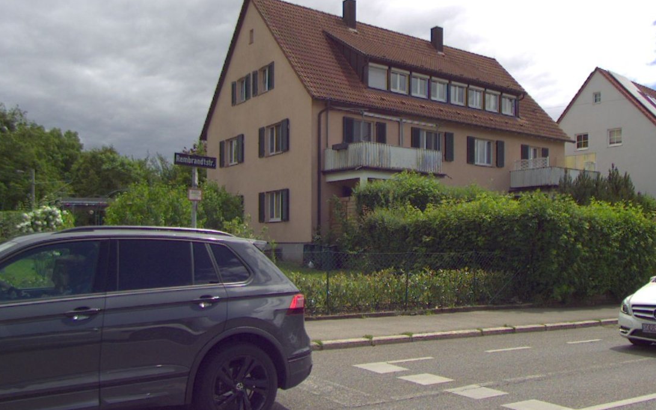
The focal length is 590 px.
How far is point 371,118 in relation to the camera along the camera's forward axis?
2595 centimetres

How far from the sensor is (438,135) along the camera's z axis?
28.4 meters

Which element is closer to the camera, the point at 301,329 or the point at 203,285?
the point at 203,285

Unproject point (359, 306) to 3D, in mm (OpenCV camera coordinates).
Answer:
(683, 2084, 12539)

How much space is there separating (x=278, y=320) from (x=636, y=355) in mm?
5890

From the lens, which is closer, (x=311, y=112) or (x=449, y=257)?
(x=449, y=257)

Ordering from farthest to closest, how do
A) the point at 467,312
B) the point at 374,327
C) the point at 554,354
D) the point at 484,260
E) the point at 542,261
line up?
the point at 484,260 → the point at 542,261 → the point at 467,312 → the point at 374,327 → the point at 554,354

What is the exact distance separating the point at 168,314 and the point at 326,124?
67.0ft

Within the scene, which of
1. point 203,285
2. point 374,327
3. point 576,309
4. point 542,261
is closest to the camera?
point 203,285

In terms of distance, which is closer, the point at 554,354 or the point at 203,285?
the point at 203,285

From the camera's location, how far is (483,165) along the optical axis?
30.1m

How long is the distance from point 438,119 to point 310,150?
7543mm

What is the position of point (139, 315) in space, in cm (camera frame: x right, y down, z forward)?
(-143, 81, 443)

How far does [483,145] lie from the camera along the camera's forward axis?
30773 millimetres

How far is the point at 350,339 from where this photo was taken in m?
9.61

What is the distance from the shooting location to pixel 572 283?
1571 cm

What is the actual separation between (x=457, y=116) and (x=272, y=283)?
81.4 ft

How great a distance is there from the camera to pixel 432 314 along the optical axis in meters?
12.2

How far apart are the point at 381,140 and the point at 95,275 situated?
18.7 m

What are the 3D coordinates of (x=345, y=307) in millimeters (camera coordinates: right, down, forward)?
(357, 2047, 12201)

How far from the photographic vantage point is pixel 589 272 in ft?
52.7

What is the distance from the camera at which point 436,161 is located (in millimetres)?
24628

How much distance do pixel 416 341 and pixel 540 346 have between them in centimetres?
191
